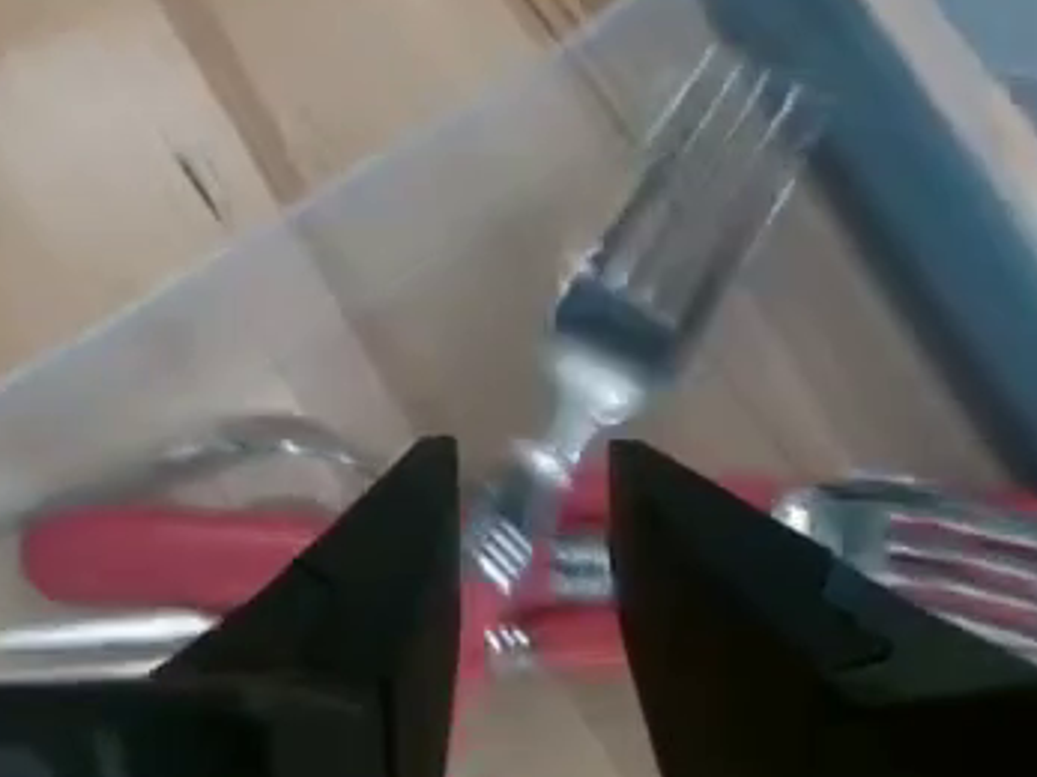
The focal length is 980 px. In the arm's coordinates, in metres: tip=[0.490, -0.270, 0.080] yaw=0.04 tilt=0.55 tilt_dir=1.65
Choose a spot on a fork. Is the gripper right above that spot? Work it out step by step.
Fork: at (739, 127)
Spot straight below the gripper: (524, 483)
Offset right in the picture ~ 0.043 m
Offset up in the picture ~ 0.067 m
Picture right, in the arm's axes = (cos(yaw), sin(yaw)) = (cos(0.04), sin(0.04)) = (0.999, 0.040)
Picture up, in the arm's axes = (-sin(yaw), cos(yaw)) = (-0.040, 0.999)
Move = offset right * picture right + offset up * picture up = 0.043 * (0.999, 0.040) + 0.067 * (-0.040, 0.999) = (0.040, 0.069) m
New position = tip + move = (0.490, -0.270) + (0.040, 0.069) = (0.530, -0.201) m
Distance to move = sqrt(0.040**2 + 0.069**2) = 0.080 m
Lined up (within 0.02 m)? 0.080 >= 0.02, so no
